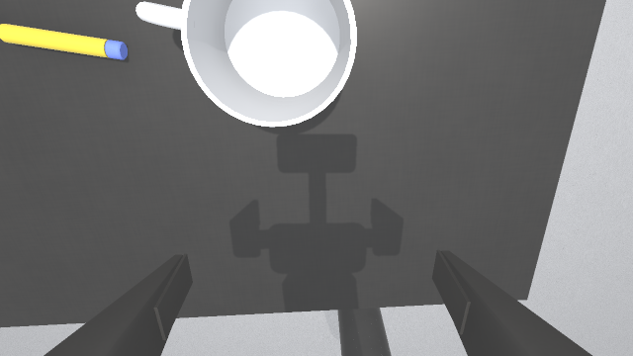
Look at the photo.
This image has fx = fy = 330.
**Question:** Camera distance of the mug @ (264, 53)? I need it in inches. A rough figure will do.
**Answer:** 10 in.

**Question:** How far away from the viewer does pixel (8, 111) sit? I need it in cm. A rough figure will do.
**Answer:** Close to 27 cm.

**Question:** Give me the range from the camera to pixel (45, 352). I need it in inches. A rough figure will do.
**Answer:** Estimated at 56 in.

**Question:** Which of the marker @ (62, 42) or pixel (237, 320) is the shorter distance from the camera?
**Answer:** That's the marker @ (62, 42).

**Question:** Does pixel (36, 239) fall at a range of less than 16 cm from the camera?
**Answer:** No.

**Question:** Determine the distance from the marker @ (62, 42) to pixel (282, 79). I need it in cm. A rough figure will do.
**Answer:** Around 16 cm, point to point.

